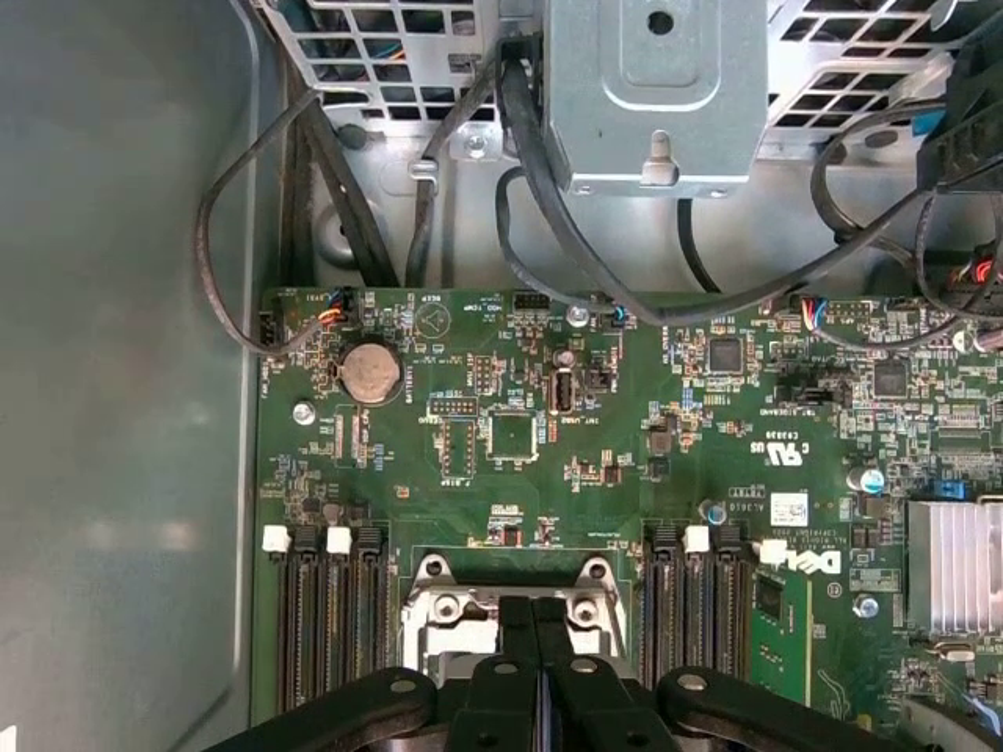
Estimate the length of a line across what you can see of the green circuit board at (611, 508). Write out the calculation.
Physical size: about 22.4 cm
Edge pixels: (257, 496), (904, 518)
Apparent size = sqrt((904 - 257)^2 + (518 - 496)^2) = 647 px
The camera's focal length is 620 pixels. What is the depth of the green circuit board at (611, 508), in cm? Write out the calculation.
Distance from the camera = focal length * physical size / apparent size = 620 * 22.4 / 647 = 21.5 cm
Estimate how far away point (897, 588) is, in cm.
21.3
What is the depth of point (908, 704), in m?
0.19
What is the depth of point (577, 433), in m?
0.21
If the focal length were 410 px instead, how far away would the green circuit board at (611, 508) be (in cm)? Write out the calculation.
Distance from the camera = focal length * physical size / apparent size = 410 * 22.4 / 647 = 14.2 cm
